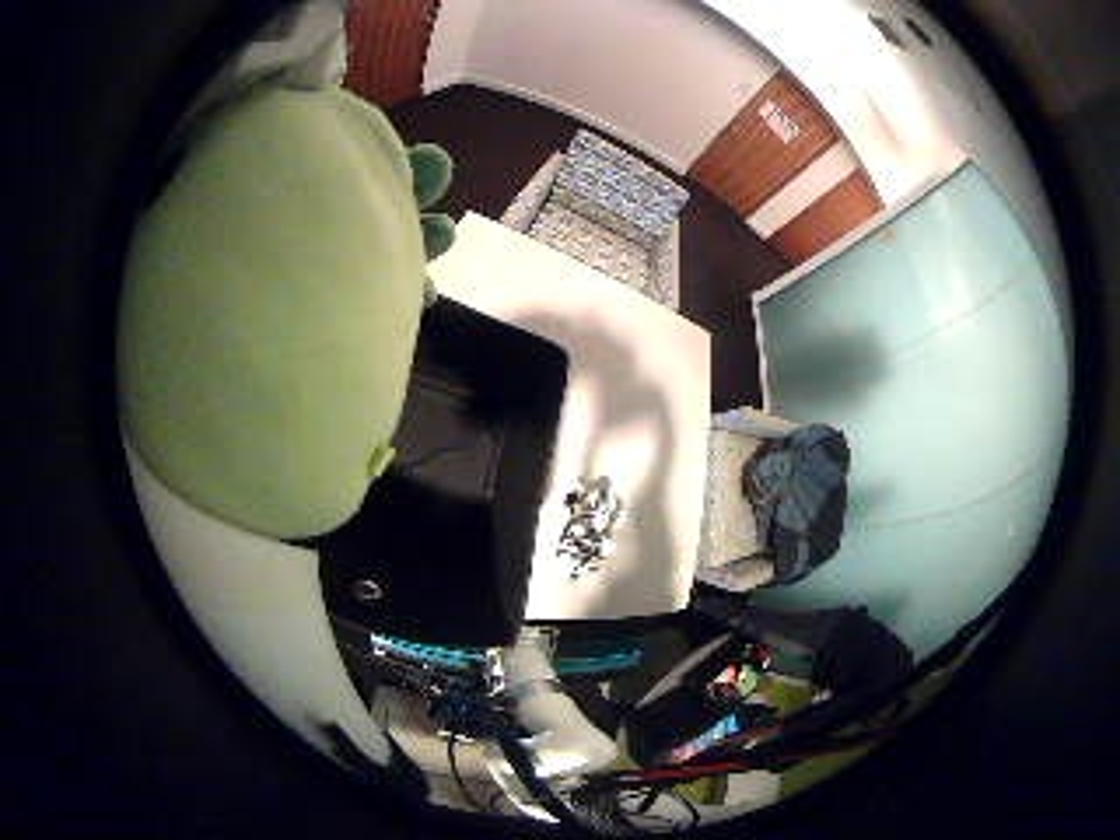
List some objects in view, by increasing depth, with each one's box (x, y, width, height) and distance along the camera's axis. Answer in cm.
- patterned armchair: [696, 406, 98, 186]; 91.8 cm
- patterned armchair: [500, 130, 190, 178]; 124.4 cm

